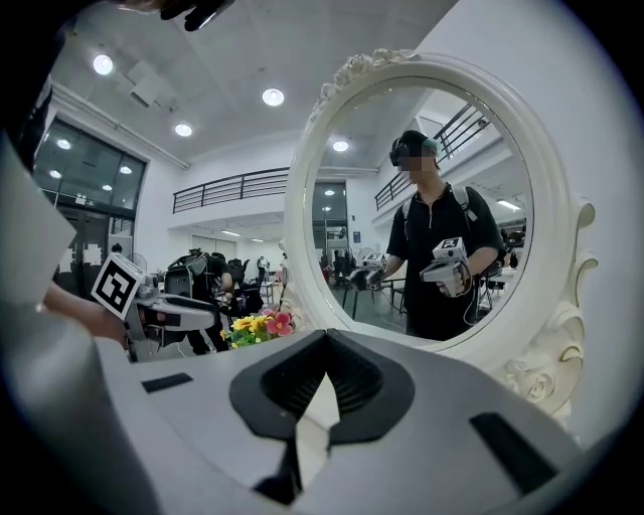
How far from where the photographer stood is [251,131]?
10.354 ft

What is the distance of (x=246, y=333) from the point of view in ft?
1.451

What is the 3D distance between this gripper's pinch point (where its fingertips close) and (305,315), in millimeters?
269

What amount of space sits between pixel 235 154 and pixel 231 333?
4916mm

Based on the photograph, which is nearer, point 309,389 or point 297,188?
point 309,389

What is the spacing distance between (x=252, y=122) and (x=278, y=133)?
30.11 inches

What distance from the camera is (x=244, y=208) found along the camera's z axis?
11.408 ft

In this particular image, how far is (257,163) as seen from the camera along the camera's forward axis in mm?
3464

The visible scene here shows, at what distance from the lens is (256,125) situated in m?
3.043

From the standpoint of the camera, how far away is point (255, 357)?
2.53 inches

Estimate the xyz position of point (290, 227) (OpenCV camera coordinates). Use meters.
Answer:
(-0.096, -0.076, 0.395)

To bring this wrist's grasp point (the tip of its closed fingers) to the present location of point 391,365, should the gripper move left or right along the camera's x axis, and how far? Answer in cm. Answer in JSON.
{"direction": "right", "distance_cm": 3.7}

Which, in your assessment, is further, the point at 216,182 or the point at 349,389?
the point at 216,182

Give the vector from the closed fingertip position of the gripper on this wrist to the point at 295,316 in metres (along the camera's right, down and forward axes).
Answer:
(-0.074, 0.106, 0.274)

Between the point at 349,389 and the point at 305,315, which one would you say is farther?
the point at 305,315

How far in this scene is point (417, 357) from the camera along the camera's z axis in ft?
0.201

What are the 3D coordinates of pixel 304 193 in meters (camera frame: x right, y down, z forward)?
(-0.061, -0.174, 0.402)

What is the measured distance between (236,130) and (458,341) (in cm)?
526.3

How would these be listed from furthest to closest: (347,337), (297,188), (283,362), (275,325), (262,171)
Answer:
(262,171) > (297,188) > (275,325) > (347,337) > (283,362)

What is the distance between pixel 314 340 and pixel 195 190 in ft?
18.776

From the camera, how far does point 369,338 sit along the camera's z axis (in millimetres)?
91

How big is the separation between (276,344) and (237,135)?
518.1cm

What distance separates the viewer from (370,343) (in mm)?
83

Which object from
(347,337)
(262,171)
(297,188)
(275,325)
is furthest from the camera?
(262,171)

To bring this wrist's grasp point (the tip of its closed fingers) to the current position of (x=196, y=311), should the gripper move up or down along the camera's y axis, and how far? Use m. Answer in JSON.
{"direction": "down", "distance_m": 0.030}

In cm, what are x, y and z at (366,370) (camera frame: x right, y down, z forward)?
(2.0, 5.7, 6.3)

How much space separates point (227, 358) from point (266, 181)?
13.697ft
